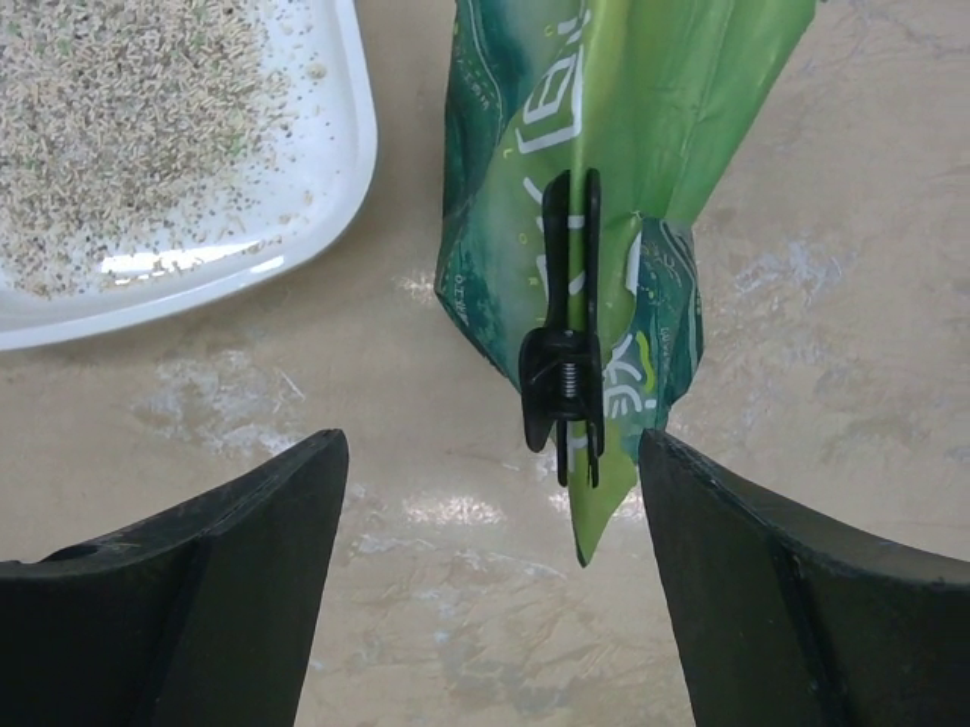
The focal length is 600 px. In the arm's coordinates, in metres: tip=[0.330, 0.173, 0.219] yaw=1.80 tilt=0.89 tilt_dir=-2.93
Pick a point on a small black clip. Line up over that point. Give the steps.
Small black clip: at (561, 364)
Where the gripper would land: (485, 408)
Gap right in the picture ≈ 0.018 m
Gap up in the picture ≈ 0.020 m
Picture right, in the arm's axes = (cos(yaw), sin(yaw)) = (cos(1.80), sin(1.80)) = (-0.227, 0.974)
Picture up, in the arm's axes = (-sin(yaw), cos(yaw)) = (-0.974, -0.227)
Move = gap right × picture right + gap up × picture up = 0.018 × (-0.227, 0.974) + 0.020 × (-0.974, -0.227) = (-0.024, 0.013) m
Target = tip + move = (0.330, 0.173) + (-0.024, 0.013) = (0.306, 0.186) m
Distance to move = √((-0.024)² + 0.013²) = 0.027 m
Lined up already (within 0.02 m)? 0.027 ≥ 0.02, so no
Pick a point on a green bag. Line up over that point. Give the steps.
Green bag: at (644, 91)
Where the gripper would land: (485, 408)
Gap right in the picture ≈ 0.047 m
Gap up in the picture ≈ 0.103 m
Picture right, in the arm's axes = (cos(yaw), sin(yaw)) = (cos(1.80), sin(1.80)) = (-0.227, 0.974)
Picture up, in the arm's axes = (-sin(yaw), cos(yaw)) = (-0.974, -0.227)
Move = gap right × picture right + gap up × picture up = 0.047 × (-0.227, 0.974) + 0.103 × (-0.974, -0.227) = (-0.111, 0.022) m
Target = tip + move = (0.330, 0.173) + (-0.111, 0.022) = (0.219, 0.195) m
Distance to move = √((-0.111)² + 0.022²) = 0.113 m
Lined up already (within 0.02 m)? 0.113 ≥ 0.02, so no
